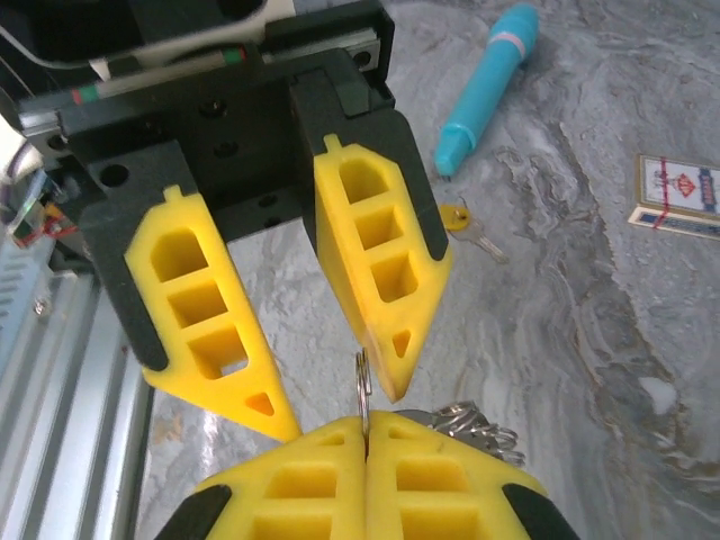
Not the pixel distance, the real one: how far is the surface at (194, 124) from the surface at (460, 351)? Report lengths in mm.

The surface at (194, 124) and the surface at (460, 351) are 210mm apart.

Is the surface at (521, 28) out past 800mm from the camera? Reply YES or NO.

NO

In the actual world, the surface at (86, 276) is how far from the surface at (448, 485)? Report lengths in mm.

The real-world distance between the surface at (86, 276) and the surface at (448, 485) is approximately 332mm.

